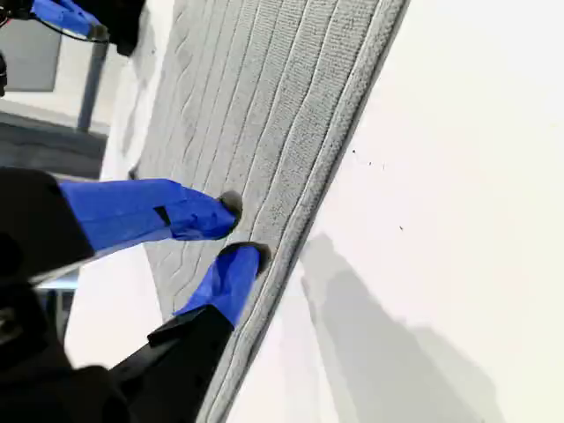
[INFO] depth to the spot at pixel (300, 259): 15 centimeters
[INFO] depth to the spot at pixel (258, 389): 16 centimeters
[INFO] depth to the spot at pixel (481, 253): 9 centimeters
[INFO] depth to the spot at pixel (544, 63): 9 centimeters
[INFO] depth to the spot at pixel (395, 149): 12 centimeters
[INFO] depth to the spot at pixel (229, 113): 22 centimeters
[INFO] the spot at pixel (376, 344) observed depth: 12 centimeters
[INFO] distance between the spot at pixel (395, 149) and the spot at pixel (300, 259): 6 centimeters
